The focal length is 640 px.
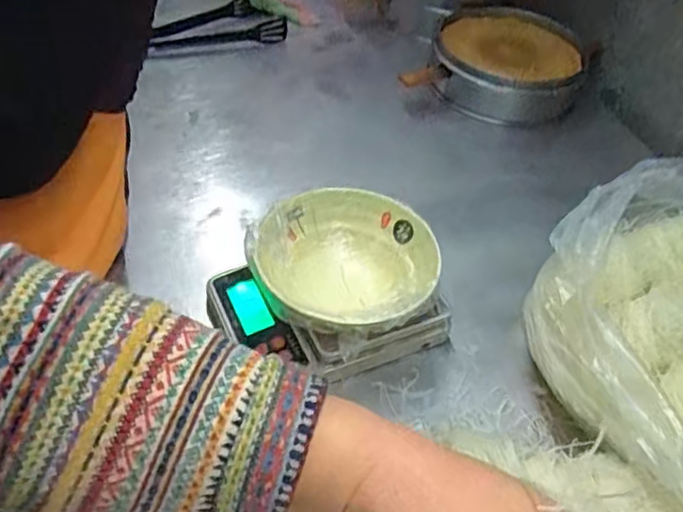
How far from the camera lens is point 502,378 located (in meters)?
0.64

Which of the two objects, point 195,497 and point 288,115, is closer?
point 195,497

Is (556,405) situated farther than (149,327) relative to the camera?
Yes

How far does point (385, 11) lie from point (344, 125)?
32.7cm

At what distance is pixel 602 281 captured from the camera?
562 millimetres

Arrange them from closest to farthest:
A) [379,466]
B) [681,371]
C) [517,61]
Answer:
[379,466] → [681,371] → [517,61]

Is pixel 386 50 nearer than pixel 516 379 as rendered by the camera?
No

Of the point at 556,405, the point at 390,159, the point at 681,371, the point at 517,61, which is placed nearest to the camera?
the point at 681,371

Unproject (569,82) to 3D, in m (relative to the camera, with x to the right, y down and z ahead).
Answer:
(0.338, -0.257, 0.946)

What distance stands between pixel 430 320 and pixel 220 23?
675mm

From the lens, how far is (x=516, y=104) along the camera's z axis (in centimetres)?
95.3

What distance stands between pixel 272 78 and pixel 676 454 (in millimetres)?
753

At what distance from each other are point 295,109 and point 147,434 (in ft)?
2.43

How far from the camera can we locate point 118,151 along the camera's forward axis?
2.072 feet

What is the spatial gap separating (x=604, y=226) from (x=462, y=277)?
0.21 metres

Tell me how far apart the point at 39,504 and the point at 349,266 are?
16.83 inches

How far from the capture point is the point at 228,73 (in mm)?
980

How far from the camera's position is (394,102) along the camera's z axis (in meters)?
0.95

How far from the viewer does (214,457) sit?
25.5 centimetres

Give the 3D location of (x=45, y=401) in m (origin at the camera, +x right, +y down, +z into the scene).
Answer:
(-0.116, 0.057, 0.250)

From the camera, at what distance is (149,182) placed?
79.5cm

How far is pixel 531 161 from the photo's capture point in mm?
904

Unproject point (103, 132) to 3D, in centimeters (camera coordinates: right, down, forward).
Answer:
(-22.5, -11.7, 60.1)
